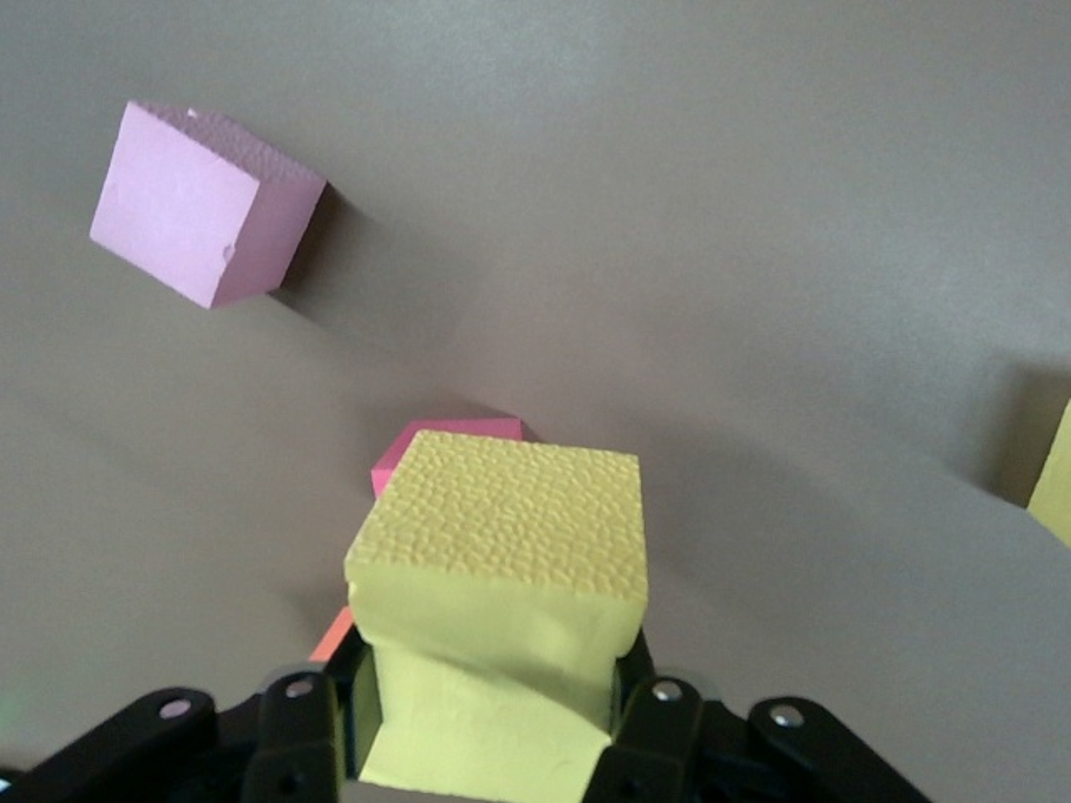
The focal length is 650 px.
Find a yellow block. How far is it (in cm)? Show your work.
Pixel: (496, 561)
Edge pixels: (350, 603), (634, 635)
Size in pixels = √((634 − 350)² + (635 − 603)²) = 286 px
True size ≈ 5.5 cm
Depth = focal length × true size / size in pixels = 650 × 5.5 / 286 = 12.5 cm
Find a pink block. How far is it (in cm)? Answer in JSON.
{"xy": [206, 208], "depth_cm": 26.2}
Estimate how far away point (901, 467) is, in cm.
31.7
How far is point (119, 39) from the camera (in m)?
0.301
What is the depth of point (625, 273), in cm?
30.4
